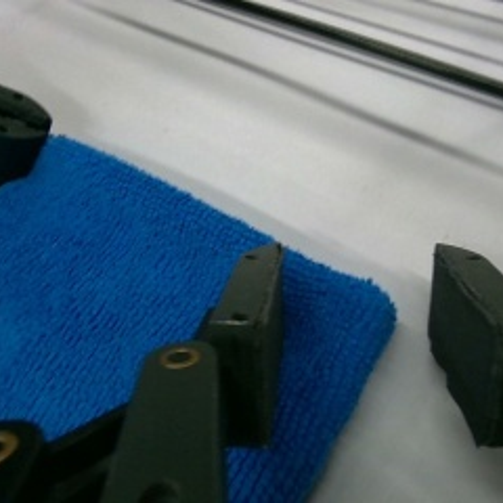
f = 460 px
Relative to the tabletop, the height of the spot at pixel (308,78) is 0 cm.
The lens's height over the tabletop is 11 cm.
